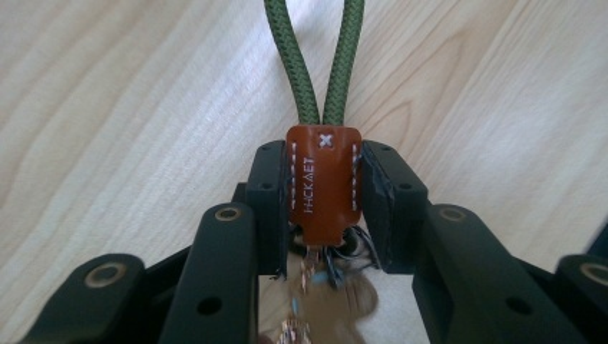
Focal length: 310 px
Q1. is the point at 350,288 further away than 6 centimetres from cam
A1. Yes

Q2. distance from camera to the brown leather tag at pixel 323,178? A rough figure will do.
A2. Estimated at 9 centimetres.

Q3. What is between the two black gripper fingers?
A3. A brown tag attached to a green cord is between the gripper fingers.

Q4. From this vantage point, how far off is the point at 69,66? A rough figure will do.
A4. The point at 69,66 sits about 13 centimetres away.

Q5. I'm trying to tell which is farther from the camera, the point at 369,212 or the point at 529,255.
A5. The point at 529,255 is the farther one.

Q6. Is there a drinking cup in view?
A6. No, there is no drinking cup in view.

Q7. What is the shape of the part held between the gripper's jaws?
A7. Roughly rectangular with rounded corners

